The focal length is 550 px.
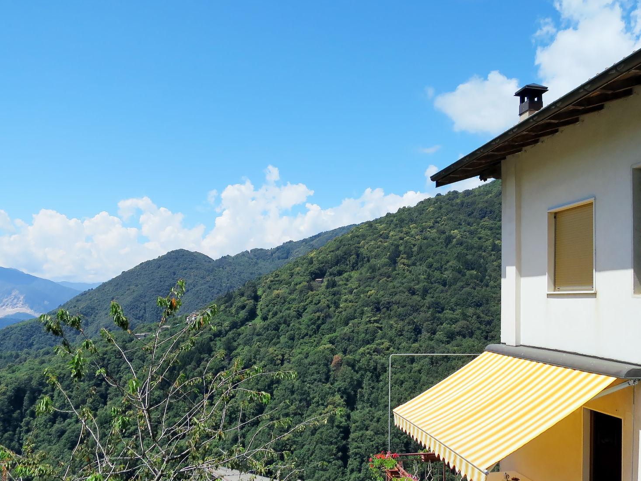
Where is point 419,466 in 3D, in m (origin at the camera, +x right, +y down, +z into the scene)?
(2.81, 6.43, 15.30)

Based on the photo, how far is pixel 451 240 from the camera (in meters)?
74.4

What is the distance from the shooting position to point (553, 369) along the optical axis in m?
8.68

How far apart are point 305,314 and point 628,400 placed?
66.2m

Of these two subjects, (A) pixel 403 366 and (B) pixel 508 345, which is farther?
(A) pixel 403 366

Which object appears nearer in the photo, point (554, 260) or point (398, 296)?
point (554, 260)

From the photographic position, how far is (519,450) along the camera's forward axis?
37.0 ft

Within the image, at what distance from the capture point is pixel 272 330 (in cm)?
7240

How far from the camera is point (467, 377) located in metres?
11.0

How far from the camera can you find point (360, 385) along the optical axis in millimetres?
59075

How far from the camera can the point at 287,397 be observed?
55.7m

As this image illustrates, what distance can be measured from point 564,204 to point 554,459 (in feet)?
15.5

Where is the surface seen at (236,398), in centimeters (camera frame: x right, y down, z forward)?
(-170, 323, 1136)

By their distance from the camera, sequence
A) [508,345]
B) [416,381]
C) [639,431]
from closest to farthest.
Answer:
1. [639,431]
2. [508,345]
3. [416,381]

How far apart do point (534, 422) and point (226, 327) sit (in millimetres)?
68027

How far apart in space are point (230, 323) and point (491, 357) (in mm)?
66096

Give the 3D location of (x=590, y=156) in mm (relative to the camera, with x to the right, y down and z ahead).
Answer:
(4346, -1354, 8551)

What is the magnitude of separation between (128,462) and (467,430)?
24.2ft

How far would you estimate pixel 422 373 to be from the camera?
51.6 m

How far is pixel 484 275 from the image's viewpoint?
2608 inches

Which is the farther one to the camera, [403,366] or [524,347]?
[403,366]

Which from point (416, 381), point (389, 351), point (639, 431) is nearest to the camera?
point (639, 431)

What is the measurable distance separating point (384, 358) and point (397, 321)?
6.08 m
